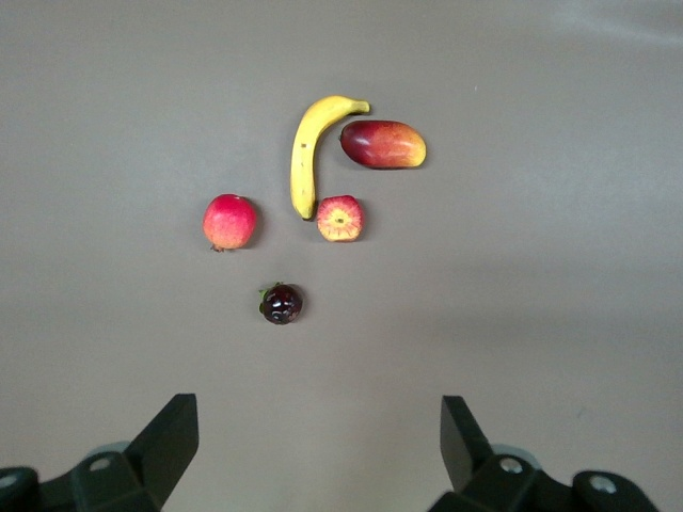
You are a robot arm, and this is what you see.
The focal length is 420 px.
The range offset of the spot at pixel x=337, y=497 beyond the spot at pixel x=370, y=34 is 9.4 cm.
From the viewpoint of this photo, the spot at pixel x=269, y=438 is 68.8 cm away.
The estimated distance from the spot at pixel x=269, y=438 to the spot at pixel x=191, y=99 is 55.7 cm.
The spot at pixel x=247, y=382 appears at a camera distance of 67.8 cm.
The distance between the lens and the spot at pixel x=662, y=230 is 61.0 cm.
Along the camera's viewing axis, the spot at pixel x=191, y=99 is 62.6 cm out.
